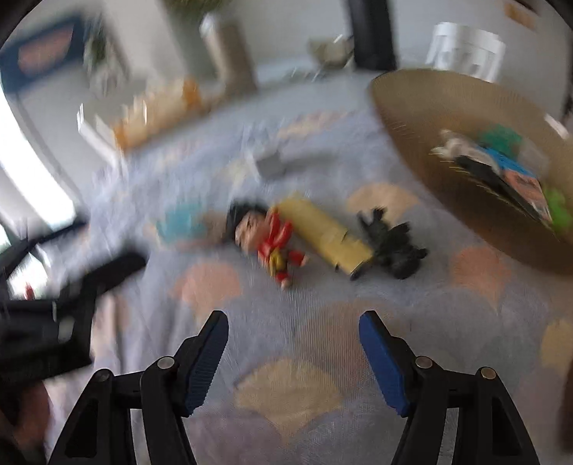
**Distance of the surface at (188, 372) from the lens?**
~2.6 in.

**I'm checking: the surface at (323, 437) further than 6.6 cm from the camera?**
Yes.

